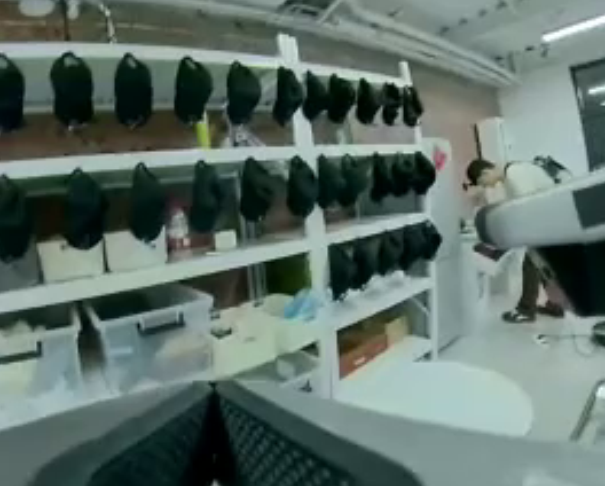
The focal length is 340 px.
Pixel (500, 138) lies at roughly 3.79 m from the camera.
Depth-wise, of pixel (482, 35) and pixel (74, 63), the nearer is pixel (74, 63).
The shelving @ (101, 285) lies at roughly 1.01 m from the camera.
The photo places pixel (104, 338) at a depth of 0.97 m.
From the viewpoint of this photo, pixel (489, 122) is 3.83 m away.
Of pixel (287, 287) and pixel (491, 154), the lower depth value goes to pixel (287, 287).
